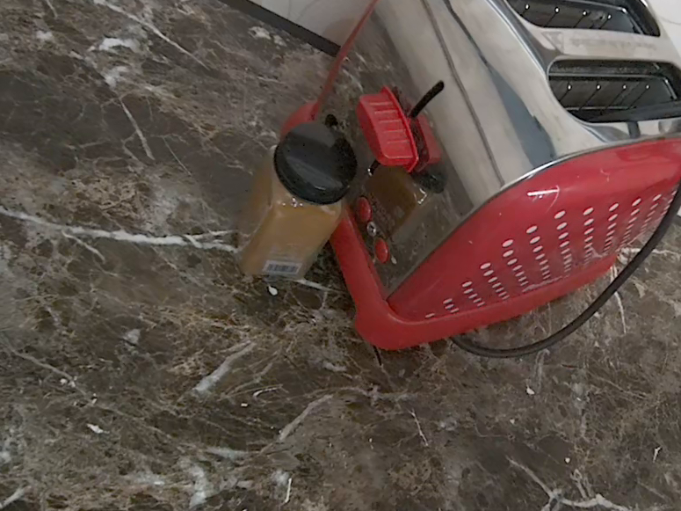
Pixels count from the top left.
<question>For this image, is the surface at x=319, y=136 less than 20 cm away from the camera? Answer yes or no.</question>
<answer>No</answer>
<question>Distance of the surface at x=503, y=287 from the lens? Roughly is fine. Reply in plain English.</question>
<answer>Looking through the camera, the surface at x=503, y=287 is about 38 cm away.</answer>
<question>How far away does the surface at x=299, y=413 sit from the point where this was shot? Roughly is fine. Reply in plain English.</question>
<answer>The image puts the surface at x=299, y=413 at a depth of 38 cm.</answer>
<question>I need to know which of the surface at x=247, y=126 and the surface at x=475, y=164 is farther from the camera. Reply in plain English.</question>
<answer>Looking at the surface at x=247, y=126 and the surface at x=475, y=164, the one further back is the surface at x=247, y=126.</answer>
